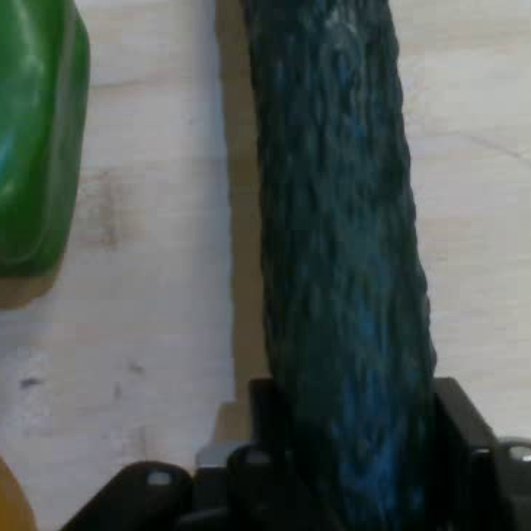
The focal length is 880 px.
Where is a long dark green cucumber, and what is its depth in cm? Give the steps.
Position in the image: (345, 309)
Edge pixels: (262, 249), (414, 237)
Apparent size = √((414 − 262)² + (249 − 237)²) = 152 px
Real size ≈ 2.9 cm
Depth = focal length × real size ÷ apparent size = 880 × 2.9 ÷ 152 = 16.8 cm
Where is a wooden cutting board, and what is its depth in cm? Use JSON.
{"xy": [106, 370], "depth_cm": 23.5}
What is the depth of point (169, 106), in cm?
24.8
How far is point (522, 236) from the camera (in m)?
0.241
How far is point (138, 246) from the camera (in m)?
0.240
